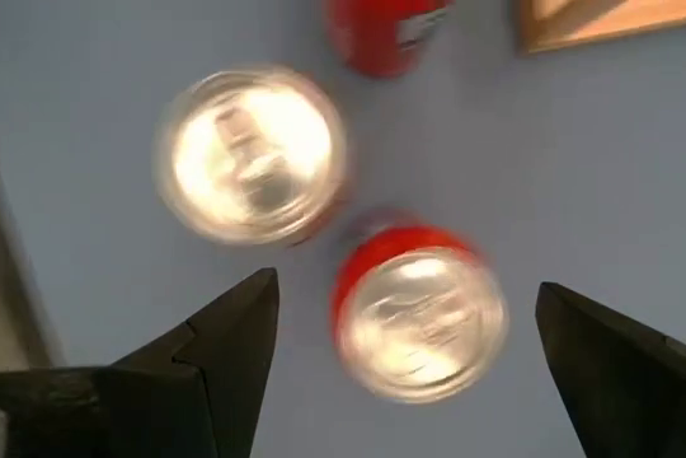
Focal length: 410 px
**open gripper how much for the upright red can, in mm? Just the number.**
61

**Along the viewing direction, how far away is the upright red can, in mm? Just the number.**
144

